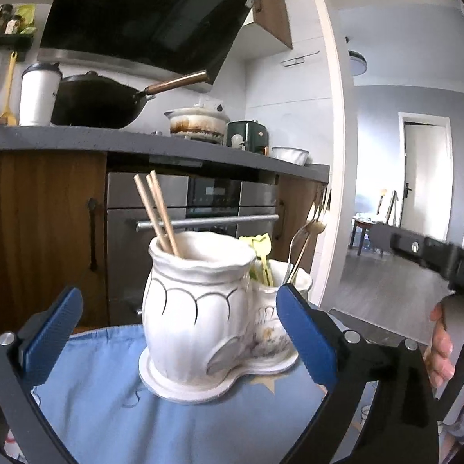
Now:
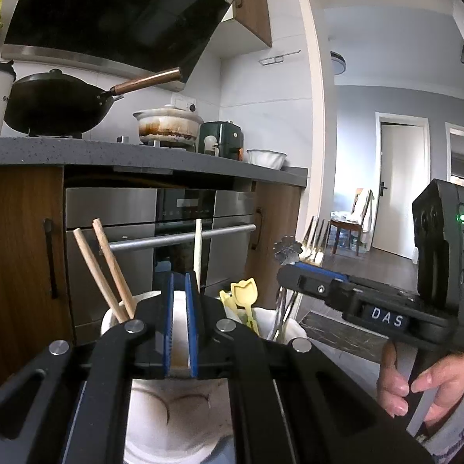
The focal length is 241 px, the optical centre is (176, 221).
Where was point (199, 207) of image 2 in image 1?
[226, 196]
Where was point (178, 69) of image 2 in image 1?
[205, 72]
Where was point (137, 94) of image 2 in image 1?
[167, 94]
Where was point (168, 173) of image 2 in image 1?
[198, 165]
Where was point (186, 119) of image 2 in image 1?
[214, 118]
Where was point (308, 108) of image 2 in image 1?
[329, 107]
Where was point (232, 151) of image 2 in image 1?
[258, 149]
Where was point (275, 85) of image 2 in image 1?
[296, 86]
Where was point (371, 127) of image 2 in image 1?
[395, 127]
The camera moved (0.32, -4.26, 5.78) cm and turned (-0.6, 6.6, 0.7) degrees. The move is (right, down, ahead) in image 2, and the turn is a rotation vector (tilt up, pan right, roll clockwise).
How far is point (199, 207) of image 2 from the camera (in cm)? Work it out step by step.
Match in image 1: (226, 196)
Lens distortion: small
Corrected for the turn = (226, 196) rotated by (0.6, -6.6, -0.7) degrees = (197, 193)
Disparity in y = 193 - 207 = -14 px
Pixels from centre = 193 - 221 = -28 px
Depth = (focal length × move down - pixels from centre × move ahead) / disparity = (241 × (-4.26) - (-28) × 5.78) / (-14) = (-1026.66 - (-161.84)) / (-14) = -864.82 / (-14) = 61.8 cm
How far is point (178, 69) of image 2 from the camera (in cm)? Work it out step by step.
Match in image 1: (205, 72)
Lens distortion: too large to triangulate
Depth ≈ 47.5 cm
